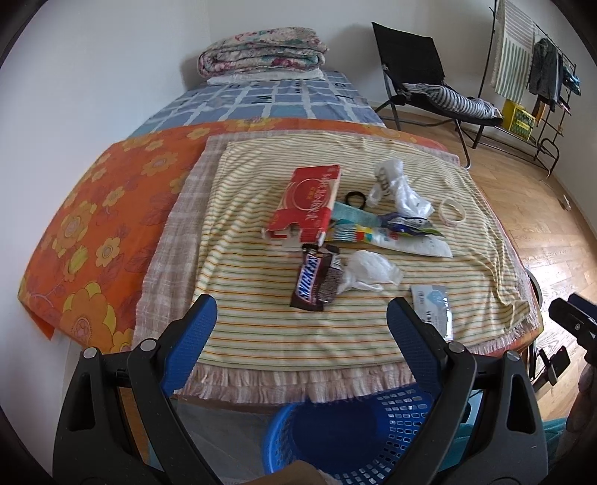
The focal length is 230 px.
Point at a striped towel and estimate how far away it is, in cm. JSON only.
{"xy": [261, 335], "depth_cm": 22.8}
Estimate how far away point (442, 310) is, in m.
0.246
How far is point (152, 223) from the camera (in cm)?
34.1
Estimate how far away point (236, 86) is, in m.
1.025
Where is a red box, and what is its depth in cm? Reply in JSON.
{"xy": [308, 202], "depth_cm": 30.7}
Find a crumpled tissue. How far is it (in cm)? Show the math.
Location: (367, 274)
Edge pixels: (366, 250), (370, 291)
Apparent size = √((370 − 366)² + (291 − 250)²) = 41 px
True size ≈ 4.6 cm
Distance from the camera = focal length × true size / apparent size = 230 × 4.6 / 41 = 25.8 cm
